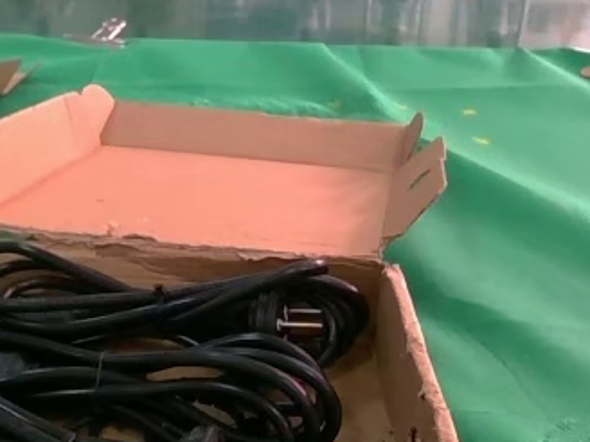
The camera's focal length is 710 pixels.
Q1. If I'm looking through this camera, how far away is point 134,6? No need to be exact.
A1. 293 centimeters

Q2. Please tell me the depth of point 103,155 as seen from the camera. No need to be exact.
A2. 50 centimeters

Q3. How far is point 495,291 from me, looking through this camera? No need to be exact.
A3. 39 centimeters

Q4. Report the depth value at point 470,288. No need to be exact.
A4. 39 centimeters

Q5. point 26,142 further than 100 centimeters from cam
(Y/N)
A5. N

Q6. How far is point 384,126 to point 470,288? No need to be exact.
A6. 15 centimeters

